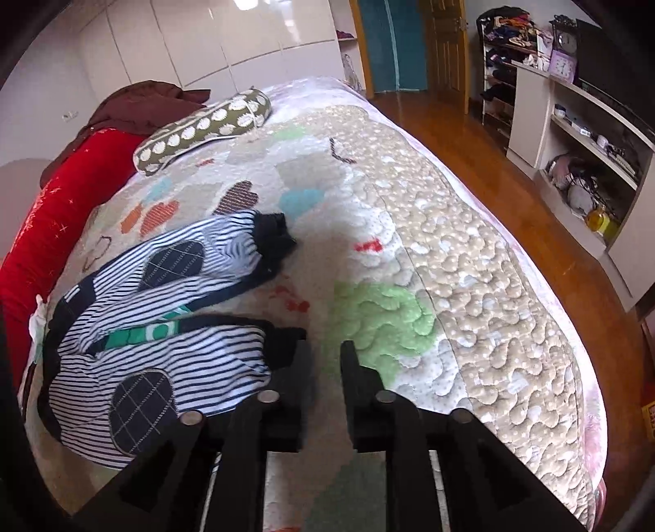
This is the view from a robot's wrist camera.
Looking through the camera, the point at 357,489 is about 0.112m away.
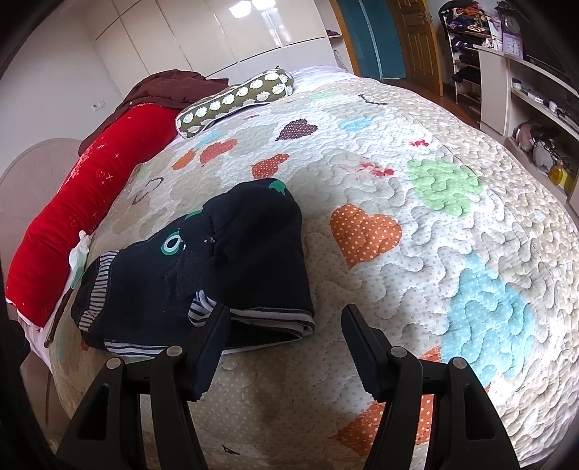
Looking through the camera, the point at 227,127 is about 0.477m away.
